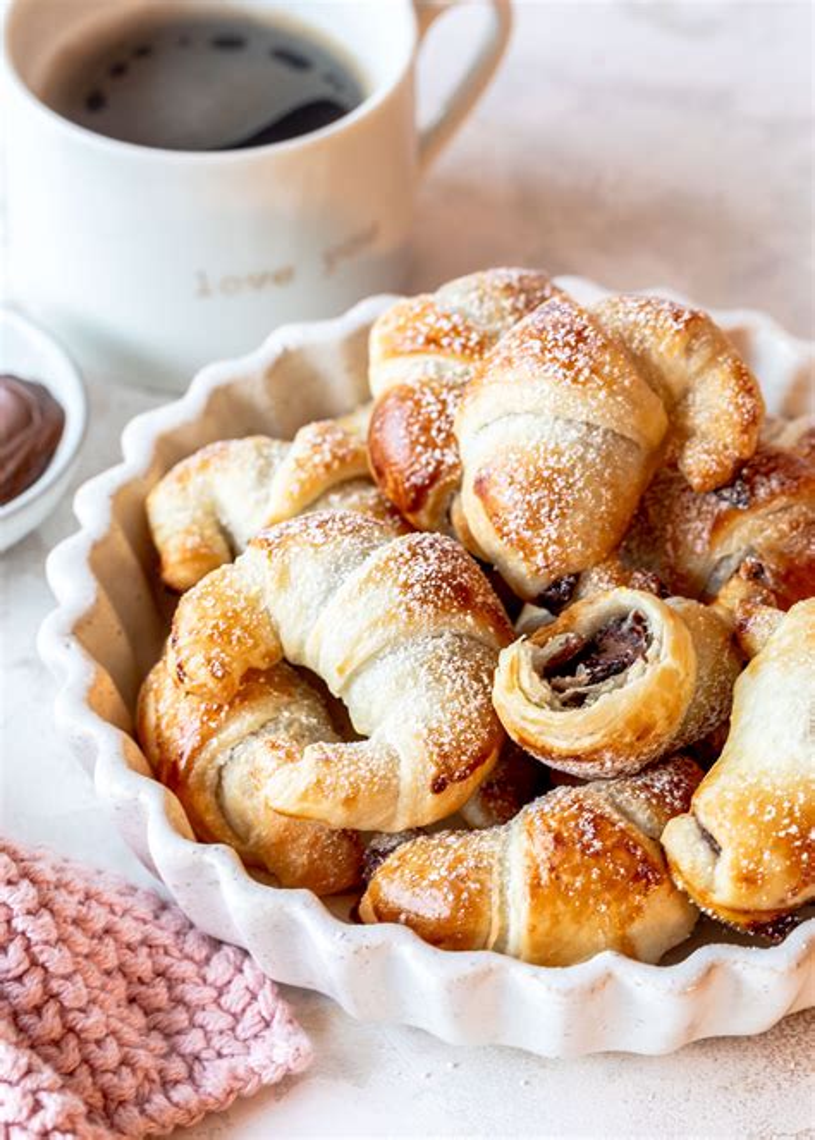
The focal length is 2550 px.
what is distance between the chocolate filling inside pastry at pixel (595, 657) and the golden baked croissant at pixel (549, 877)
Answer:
4.8 cm
